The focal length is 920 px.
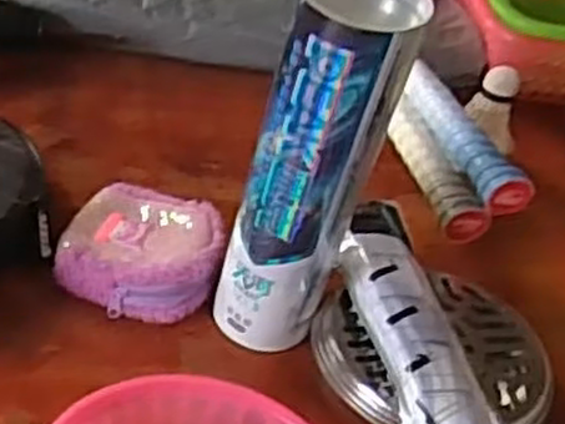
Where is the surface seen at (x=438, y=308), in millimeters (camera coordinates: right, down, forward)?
(92, 61, 585)

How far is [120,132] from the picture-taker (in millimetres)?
752

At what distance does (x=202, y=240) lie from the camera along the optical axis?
60.9 centimetres

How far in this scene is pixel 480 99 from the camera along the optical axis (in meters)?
0.785

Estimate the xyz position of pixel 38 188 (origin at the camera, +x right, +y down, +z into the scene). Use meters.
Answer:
(-0.165, -0.016, 0.603)

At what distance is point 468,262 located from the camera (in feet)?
2.388

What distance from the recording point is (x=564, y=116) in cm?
90.0

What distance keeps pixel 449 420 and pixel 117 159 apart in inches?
12.76

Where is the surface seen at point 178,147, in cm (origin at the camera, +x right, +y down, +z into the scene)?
(-8.7, -5.2, 76.0)

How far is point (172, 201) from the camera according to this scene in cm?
63.8

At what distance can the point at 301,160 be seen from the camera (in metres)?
0.514

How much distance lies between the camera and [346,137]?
50.1 centimetres

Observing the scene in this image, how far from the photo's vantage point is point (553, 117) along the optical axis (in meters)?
0.906
